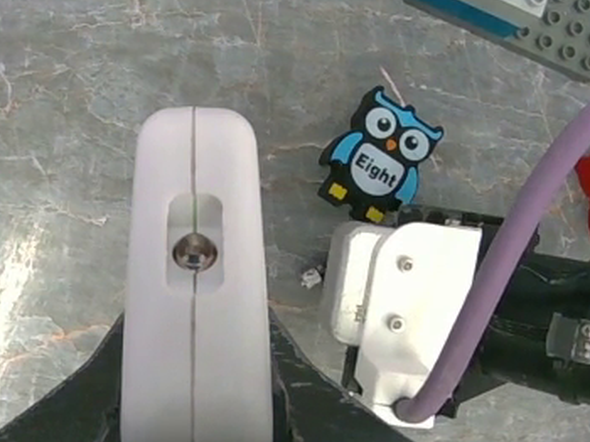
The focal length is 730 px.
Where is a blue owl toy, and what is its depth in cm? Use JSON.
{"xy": [376, 156], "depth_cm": 40.8}
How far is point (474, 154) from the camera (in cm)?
43.6
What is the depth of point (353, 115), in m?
0.426
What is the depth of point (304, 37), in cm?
42.5
